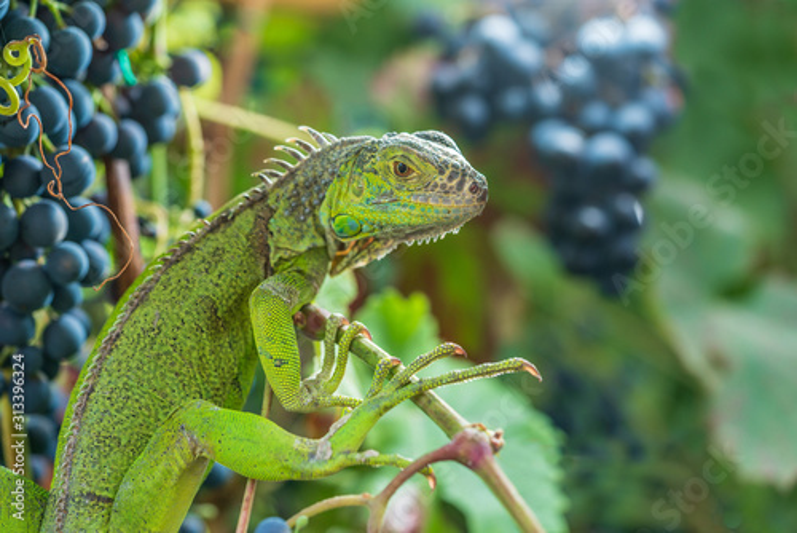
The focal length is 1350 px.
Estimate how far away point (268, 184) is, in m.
0.41
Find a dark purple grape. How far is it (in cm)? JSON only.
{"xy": [72, 171], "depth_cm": 38.7}
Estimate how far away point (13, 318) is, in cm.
40.1
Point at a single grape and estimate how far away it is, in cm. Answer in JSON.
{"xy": [69, 53], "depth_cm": 38.5}
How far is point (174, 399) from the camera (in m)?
0.39
